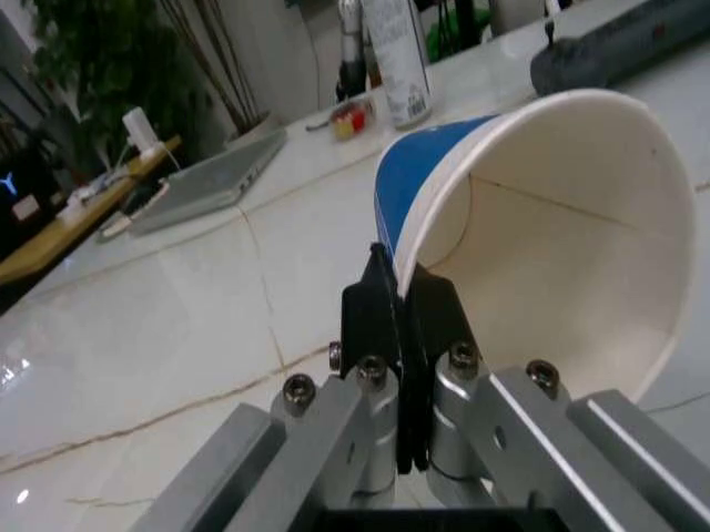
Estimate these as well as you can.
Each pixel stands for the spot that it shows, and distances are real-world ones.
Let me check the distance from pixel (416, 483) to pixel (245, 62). approx. 280 centimeters
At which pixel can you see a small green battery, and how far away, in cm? no small green battery in this image
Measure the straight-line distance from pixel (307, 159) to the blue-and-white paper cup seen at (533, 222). approx. 47 centimeters
